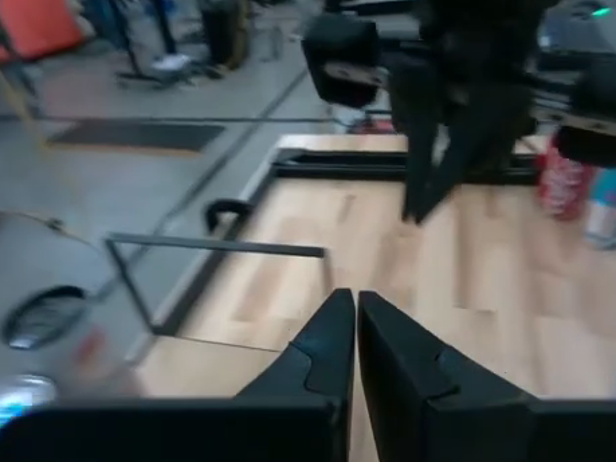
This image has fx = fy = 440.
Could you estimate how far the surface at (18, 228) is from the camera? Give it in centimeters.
246.6 cm
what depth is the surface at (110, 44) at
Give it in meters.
5.326 m
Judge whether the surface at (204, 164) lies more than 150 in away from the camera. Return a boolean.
false
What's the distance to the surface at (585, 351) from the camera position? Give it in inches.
17.1 in
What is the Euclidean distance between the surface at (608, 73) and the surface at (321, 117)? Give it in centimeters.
313.0 cm
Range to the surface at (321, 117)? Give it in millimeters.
3229 mm
